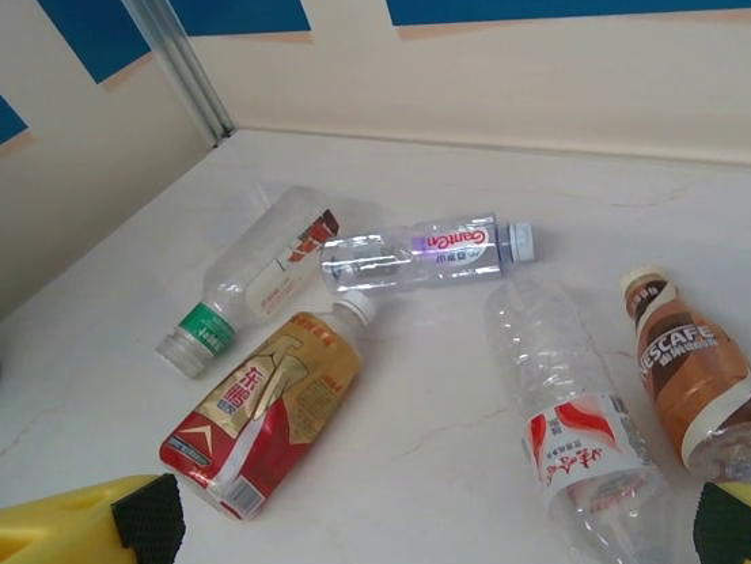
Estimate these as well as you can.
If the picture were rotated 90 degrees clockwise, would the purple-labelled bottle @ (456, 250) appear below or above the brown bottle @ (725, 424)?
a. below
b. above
b. above
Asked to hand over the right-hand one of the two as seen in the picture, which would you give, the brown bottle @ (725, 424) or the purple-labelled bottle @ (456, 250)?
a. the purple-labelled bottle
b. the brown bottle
b. the brown bottle
